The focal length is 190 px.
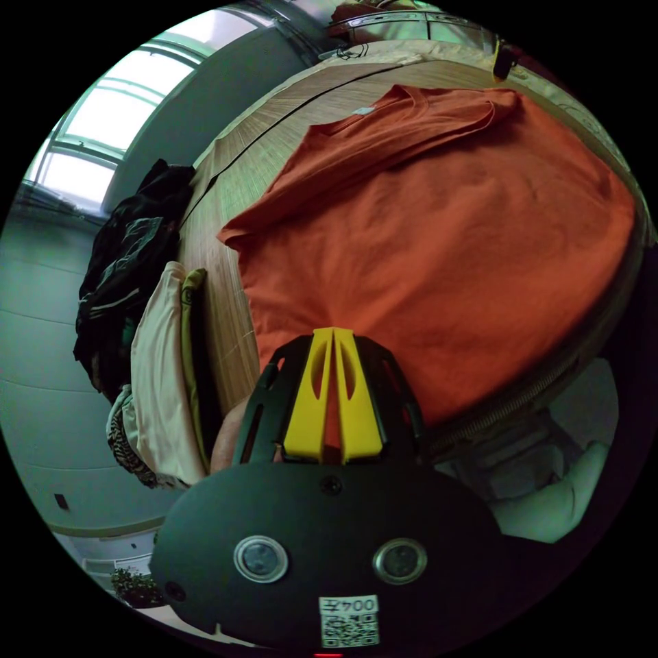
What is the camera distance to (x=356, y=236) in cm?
20.9

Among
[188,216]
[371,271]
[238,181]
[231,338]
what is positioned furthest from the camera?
[188,216]

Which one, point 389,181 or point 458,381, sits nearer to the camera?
point 458,381

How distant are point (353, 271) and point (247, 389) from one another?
0.763 ft

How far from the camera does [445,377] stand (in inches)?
5.77

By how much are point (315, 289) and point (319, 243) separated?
64 millimetres

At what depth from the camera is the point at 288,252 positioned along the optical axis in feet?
0.830

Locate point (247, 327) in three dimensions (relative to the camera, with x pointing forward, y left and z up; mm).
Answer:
(295, 136, 13)

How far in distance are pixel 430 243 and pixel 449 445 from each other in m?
0.207

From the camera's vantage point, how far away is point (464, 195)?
150 millimetres

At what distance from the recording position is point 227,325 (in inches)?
12.78

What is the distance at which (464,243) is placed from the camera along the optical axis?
0.494 feet

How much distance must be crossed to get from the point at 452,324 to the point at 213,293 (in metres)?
0.433

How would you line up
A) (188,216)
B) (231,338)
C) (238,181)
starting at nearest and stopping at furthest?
1. (231,338)
2. (238,181)
3. (188,216)

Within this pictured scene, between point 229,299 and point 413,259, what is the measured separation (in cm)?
31.5

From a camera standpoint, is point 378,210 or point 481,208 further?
point 378,210

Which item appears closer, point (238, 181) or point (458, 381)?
point (458, 381)

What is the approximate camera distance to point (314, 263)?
0.232 metres

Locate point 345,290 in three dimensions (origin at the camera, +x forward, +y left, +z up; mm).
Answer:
(207, -16, 49)

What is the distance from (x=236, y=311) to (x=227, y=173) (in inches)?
23.03

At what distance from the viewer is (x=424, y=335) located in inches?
6.28

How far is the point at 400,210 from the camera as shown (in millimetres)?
188

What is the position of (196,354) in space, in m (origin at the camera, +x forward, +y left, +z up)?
(0.329, 0.268, -0.037)
